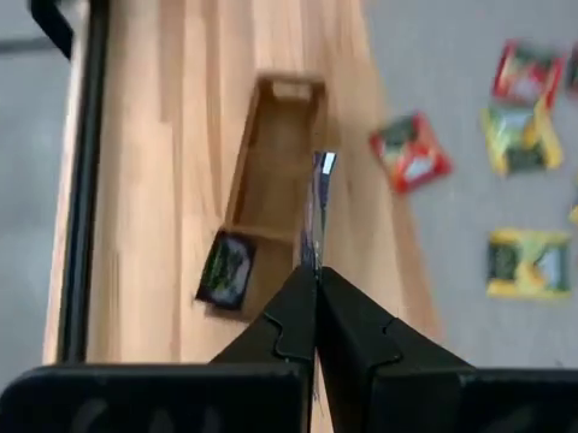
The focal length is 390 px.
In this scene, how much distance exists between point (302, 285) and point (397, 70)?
0.429 metres

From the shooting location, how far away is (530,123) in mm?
427

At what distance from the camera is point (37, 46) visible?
151.1 cm

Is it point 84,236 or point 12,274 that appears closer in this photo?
point 84,236

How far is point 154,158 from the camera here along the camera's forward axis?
44.0cm

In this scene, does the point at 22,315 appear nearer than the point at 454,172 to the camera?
No

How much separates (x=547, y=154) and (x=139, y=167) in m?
0.446

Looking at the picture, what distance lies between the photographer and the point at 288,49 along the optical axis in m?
0.472

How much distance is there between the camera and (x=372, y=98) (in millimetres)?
448

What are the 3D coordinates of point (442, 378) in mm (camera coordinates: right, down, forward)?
(16, 17, 41)

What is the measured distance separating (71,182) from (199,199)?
14.5 centimetres

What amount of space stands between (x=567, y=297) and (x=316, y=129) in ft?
0.969

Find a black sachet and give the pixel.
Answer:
(319, 194)

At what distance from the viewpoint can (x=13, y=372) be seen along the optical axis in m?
1.175

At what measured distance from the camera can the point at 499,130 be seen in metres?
0.427

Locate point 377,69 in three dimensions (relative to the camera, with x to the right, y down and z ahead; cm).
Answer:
(10.4, -17.3, 45.8)

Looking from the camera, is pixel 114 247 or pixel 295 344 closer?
pixel 295 344

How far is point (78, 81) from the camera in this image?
465 millimetres
